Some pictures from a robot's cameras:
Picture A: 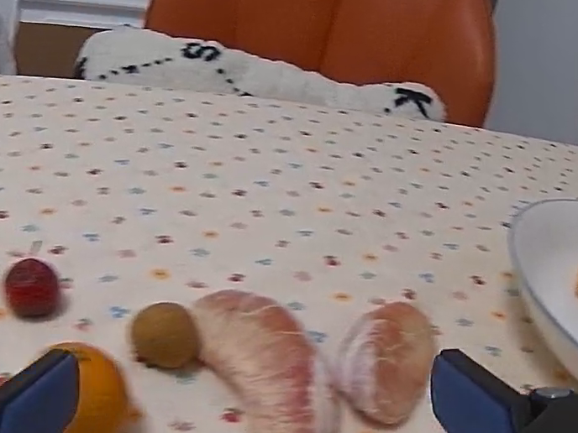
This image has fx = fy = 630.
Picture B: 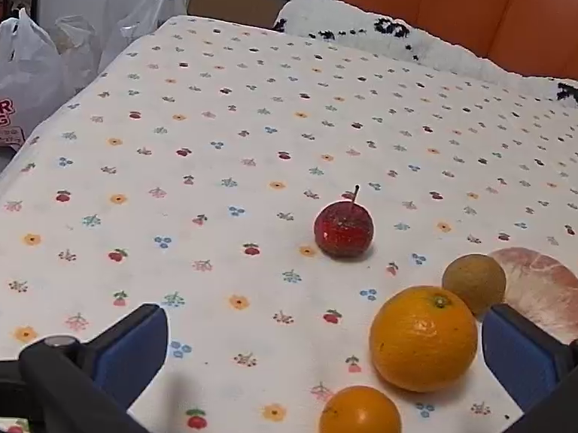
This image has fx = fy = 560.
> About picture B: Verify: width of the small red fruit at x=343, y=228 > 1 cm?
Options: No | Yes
Yes
